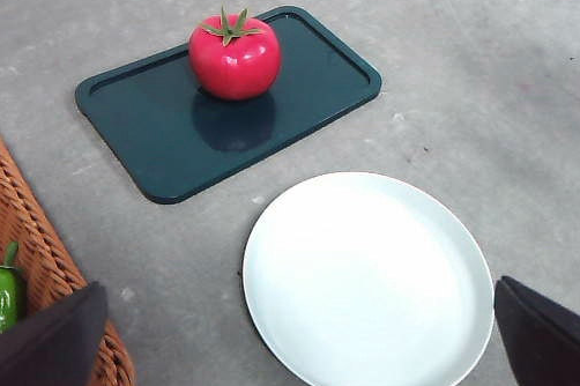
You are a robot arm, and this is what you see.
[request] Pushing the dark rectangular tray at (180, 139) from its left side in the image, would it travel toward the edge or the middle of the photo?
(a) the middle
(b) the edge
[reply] (a) the middle
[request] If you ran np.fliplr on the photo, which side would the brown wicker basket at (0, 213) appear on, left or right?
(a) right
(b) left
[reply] (a) right
